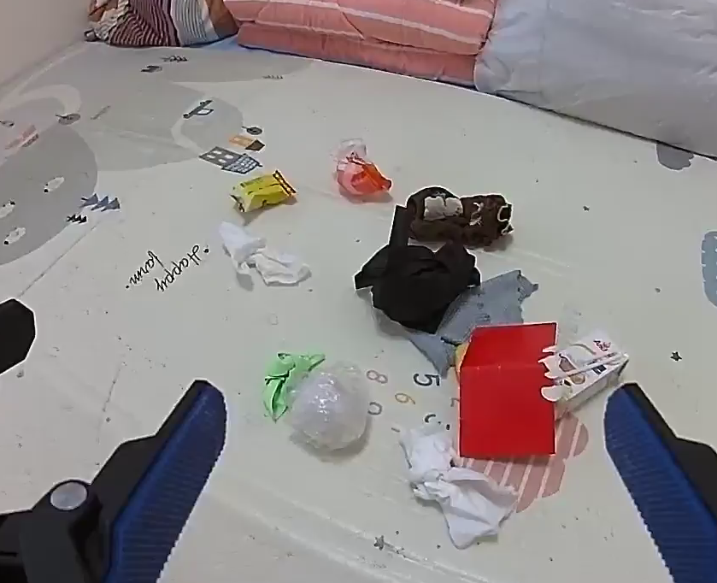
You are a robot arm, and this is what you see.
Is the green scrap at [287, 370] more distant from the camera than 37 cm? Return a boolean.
true
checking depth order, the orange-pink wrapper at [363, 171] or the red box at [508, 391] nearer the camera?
the red box
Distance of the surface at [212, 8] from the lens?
~112.0 cm
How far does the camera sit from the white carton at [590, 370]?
~46.7 cm
